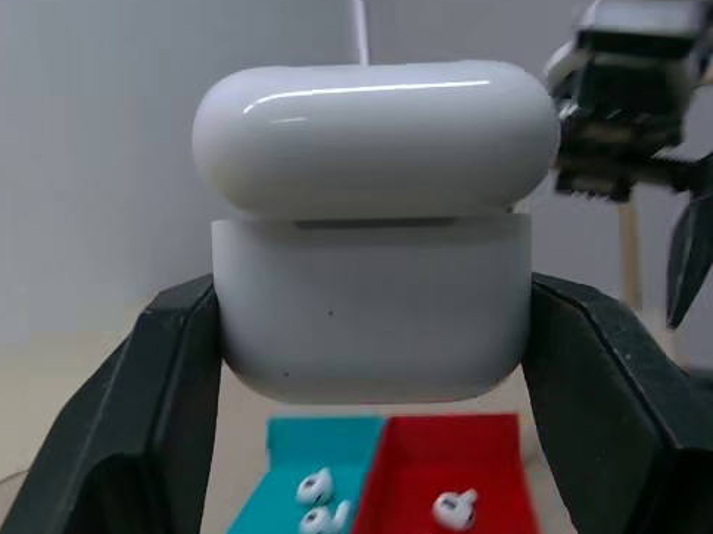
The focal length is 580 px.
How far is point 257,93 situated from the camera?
0.075 metres

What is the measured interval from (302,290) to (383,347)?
15 millimetres

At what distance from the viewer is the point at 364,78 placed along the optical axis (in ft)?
0.250

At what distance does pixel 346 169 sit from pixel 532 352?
44mm

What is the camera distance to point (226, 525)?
288mm

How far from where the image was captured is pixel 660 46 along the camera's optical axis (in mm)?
240

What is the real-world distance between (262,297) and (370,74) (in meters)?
0.035

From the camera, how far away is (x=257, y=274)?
3.35 inches

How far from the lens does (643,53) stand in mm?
238

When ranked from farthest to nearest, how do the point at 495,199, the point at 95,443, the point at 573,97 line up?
1. the point at 573,97
2. the point at 495,199
3. the point at 95,443

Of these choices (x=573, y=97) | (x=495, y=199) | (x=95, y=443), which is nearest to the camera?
(x=95, y=443)

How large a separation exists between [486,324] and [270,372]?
1.31 inches

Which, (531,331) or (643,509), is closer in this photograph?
(643,509)

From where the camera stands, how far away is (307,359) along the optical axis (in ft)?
0.288

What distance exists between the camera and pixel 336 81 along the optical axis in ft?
0.249

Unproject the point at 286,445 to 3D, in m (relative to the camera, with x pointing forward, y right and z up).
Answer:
(0.345, -0.042, -0.107)

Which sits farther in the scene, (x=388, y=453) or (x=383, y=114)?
(x=388, y=453)

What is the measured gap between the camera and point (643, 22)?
0.784 ft

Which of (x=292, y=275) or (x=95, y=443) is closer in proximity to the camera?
(x=95, y=443)

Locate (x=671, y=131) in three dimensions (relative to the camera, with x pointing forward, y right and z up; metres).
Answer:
(0.256, 0.134, 0.058)

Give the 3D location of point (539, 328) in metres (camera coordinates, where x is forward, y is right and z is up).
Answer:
(0.091, 0.028, -0.010)

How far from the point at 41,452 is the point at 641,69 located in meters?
0.255

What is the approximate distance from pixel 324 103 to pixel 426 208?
20mm
